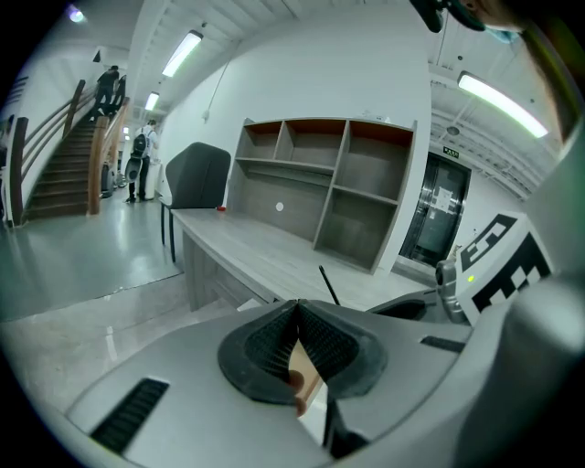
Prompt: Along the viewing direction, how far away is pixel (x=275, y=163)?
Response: Approximately 62 centimetres

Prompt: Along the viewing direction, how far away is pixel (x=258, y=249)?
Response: Approximately 45 centimetres

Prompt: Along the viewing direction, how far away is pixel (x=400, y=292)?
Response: Approximately 37 centimetres

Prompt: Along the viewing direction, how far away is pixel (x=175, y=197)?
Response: Approximately 63 centimetres

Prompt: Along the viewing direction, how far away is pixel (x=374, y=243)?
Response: Approximately 55 centimetres

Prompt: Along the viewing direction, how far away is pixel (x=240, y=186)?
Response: Approximately 83 centimetres

